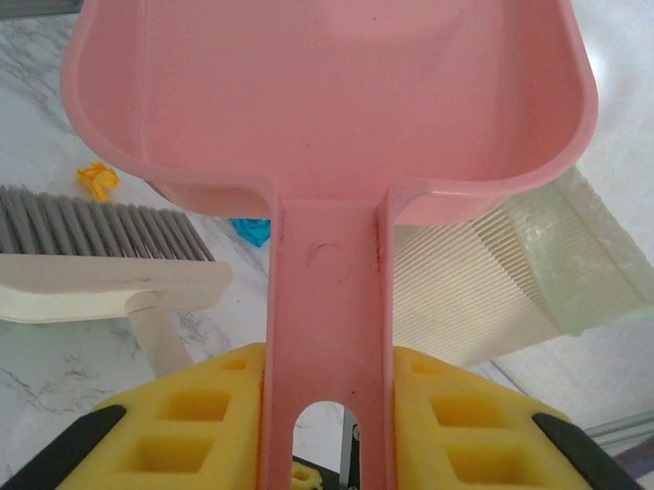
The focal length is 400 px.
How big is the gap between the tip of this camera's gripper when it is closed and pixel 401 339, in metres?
0.418

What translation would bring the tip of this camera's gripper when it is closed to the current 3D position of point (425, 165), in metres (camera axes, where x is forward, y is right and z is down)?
(0.032, 0.031, -0.054)

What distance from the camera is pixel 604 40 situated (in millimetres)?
466

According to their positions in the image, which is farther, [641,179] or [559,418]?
[641,179]

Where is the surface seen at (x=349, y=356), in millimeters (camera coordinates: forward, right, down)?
(83, 5, 24)

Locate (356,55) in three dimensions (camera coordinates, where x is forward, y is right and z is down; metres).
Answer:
(0.134, 0.010, -0.063)

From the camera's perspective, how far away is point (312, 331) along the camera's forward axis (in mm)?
84

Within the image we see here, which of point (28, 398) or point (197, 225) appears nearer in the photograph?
point (28, 398)

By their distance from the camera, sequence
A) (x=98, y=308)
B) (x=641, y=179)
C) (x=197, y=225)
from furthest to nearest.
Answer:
(x=641, y=179)
(x=197, y=225)
(x=98, y=308)

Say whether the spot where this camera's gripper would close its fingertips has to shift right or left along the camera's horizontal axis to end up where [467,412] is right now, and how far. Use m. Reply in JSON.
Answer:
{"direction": "right", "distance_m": 0.025}

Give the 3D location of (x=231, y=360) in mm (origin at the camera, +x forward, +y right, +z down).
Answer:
(83, -20, 25)

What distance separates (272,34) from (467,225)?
0.322 m

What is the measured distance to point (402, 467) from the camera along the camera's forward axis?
0.066 m

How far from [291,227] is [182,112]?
66 mm

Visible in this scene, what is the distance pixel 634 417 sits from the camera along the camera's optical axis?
80.3cm

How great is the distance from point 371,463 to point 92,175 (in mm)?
352

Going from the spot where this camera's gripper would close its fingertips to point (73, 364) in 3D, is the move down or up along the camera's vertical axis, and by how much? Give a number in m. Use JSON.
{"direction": "down", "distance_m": 0.052}

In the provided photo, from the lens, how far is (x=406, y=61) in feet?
0.440

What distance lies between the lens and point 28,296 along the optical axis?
195 mm

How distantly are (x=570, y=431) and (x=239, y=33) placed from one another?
0.459 feet

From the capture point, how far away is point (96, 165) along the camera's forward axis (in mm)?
345

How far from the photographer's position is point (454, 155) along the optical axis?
0.421 feet

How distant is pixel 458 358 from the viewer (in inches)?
19.32

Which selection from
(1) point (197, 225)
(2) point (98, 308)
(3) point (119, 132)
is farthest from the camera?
(1) point (197, 225)

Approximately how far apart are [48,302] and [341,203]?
0.189 metres

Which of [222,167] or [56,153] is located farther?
[56,153]

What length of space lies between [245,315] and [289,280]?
12.80 inches
